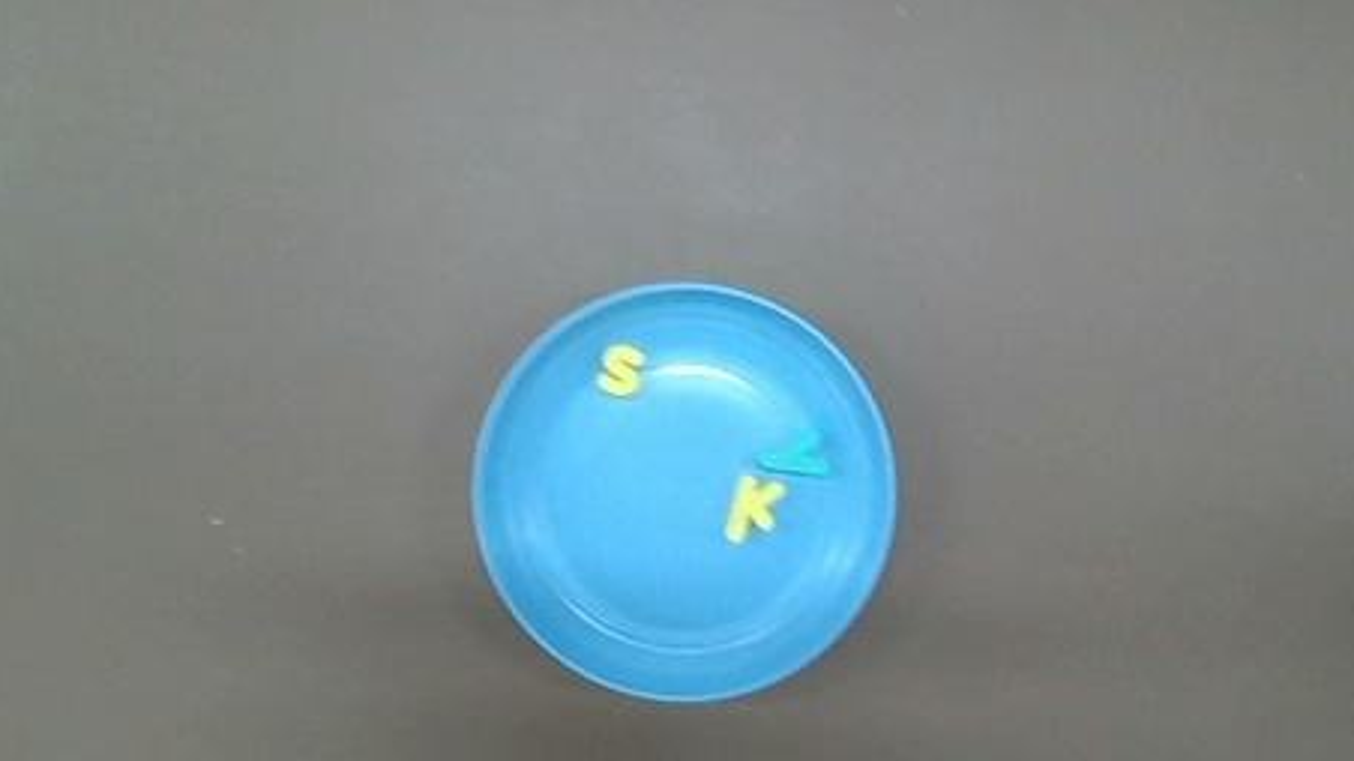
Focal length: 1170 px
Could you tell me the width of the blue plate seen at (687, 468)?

0.197 metres

